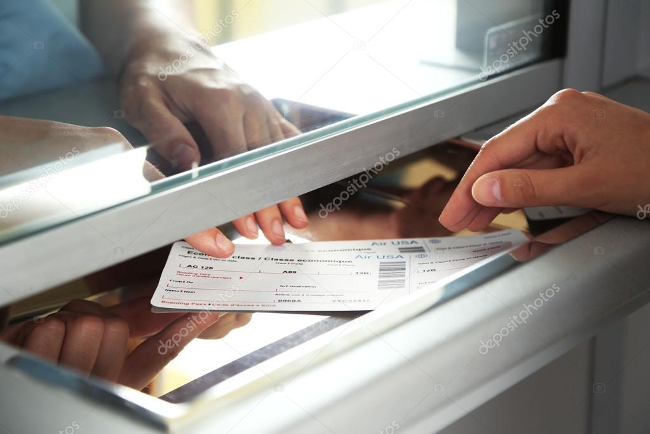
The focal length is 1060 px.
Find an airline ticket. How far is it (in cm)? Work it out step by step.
Pixel: (318, 273)
Opposite edges: (157, 289), (526, 240)
Size in the image = √((526 - 157)² + (289 - 240)²) = 372 px
Actual size ≈ 18.5 cm
Distance from the camera = focal length · actual size / size in the image = 1060 · 18.5 / 372 = 52.7 cm
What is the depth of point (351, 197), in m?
0.623
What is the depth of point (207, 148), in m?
0.533
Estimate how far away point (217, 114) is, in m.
0.548
